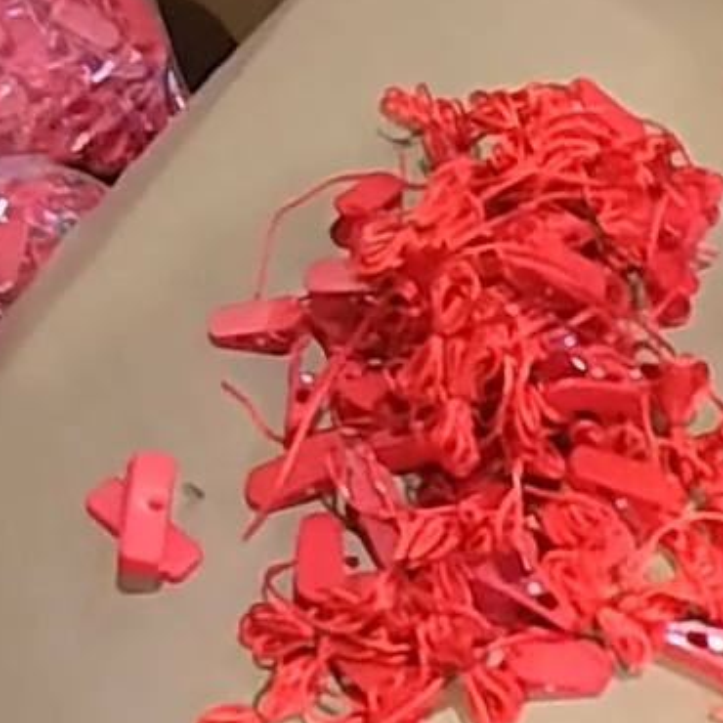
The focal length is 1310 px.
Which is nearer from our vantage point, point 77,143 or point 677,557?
point 677,557

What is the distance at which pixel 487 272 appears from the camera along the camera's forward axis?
59.7 cm

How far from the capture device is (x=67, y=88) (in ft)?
2.946

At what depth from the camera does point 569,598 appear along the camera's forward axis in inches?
22.12

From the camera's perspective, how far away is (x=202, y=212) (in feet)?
2.356

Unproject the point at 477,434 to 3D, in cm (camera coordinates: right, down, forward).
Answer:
(5.1, 3.2, 57.2)

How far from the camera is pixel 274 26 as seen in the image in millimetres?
843

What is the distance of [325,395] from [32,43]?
41.6 centimetres

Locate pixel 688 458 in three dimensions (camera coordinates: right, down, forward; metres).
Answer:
(0.149, 0.044, 0.599)

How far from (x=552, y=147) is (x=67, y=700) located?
344 mm

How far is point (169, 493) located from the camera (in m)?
0.586

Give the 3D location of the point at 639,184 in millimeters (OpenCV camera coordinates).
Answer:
(133, -84, 626)

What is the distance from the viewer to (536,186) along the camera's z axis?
0.634 metres

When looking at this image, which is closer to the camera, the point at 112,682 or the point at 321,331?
the point at 112,682

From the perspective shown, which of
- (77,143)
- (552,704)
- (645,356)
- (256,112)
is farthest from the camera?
(77,143)

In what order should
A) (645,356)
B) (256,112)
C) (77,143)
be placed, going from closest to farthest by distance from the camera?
1. (645,356)
2. (256,112)
3. (77,143)

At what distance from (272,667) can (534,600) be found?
0.115 m

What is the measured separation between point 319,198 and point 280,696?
28.0 cm

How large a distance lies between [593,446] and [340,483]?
0.114 meters

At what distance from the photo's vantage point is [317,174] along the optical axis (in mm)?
716

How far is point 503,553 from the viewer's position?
0.565 meters

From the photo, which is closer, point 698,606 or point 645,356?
point 698,606

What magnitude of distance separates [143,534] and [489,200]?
0.737 ft
